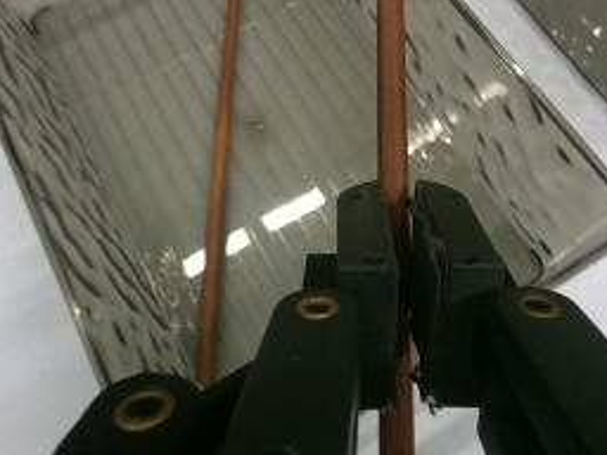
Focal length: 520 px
The surface at (55, 240) lies at a distance from the surface at (238, 124) of about 11 centimeters.
The surface at (437, 65) lies at roughly 21 centimeters from the camera.
From the viewpoint of this photo, the surface at (53, 389) is 23 centimeters away.
Measured from the camera, the surface at (269, 174) is 24 centimeters away.
The depth at the surface at (183, 273) is 23 centimeters.
